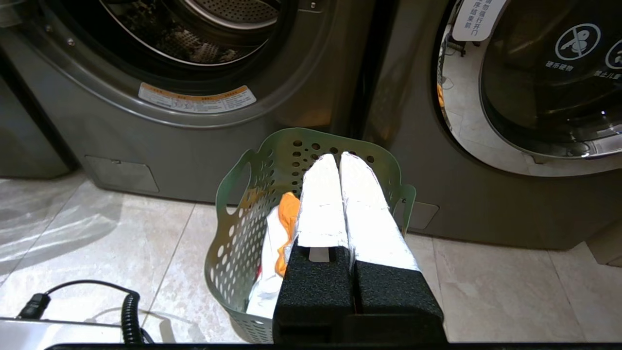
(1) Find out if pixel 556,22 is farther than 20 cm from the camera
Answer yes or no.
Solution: yes
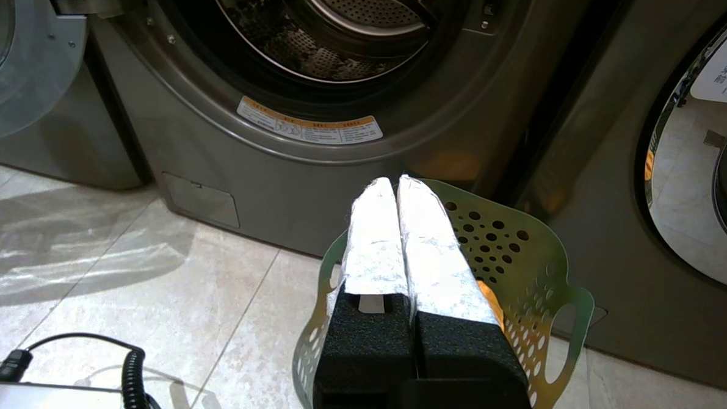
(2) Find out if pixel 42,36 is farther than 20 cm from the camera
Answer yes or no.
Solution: yes
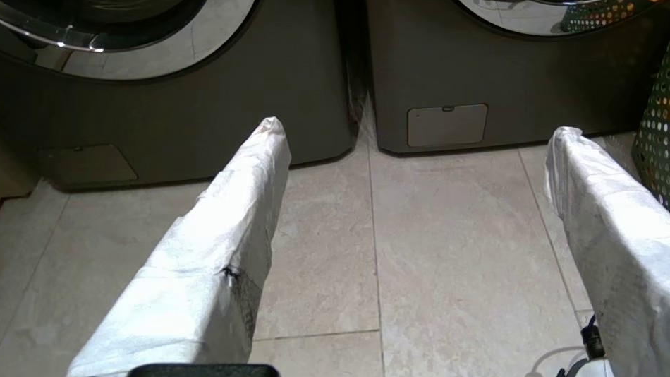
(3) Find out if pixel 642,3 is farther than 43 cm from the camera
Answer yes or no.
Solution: yes
